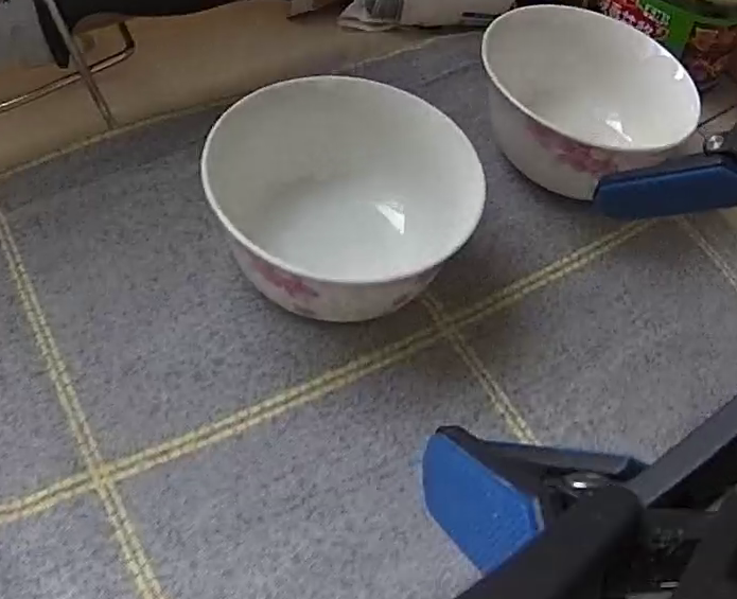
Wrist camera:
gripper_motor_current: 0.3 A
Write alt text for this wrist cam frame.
Two white floral bowls sit on a grey cloth with yellow lines, with blue-tipped gripper fingers at the right.
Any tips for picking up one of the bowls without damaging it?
Pinch the rim gently with one finger inside and one outside, and keep the force low since it looks like it could chip.
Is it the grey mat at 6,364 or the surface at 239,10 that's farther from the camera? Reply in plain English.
The more distant is the surface at 239,10.
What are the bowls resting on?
A grey cloth with yellow stripes
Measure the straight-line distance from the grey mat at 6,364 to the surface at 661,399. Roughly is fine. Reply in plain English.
Looks like 266 mm.
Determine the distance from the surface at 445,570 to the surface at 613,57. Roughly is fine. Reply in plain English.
Just about 272 mm.
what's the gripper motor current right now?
The gripper motor is drawing 0.3 A.
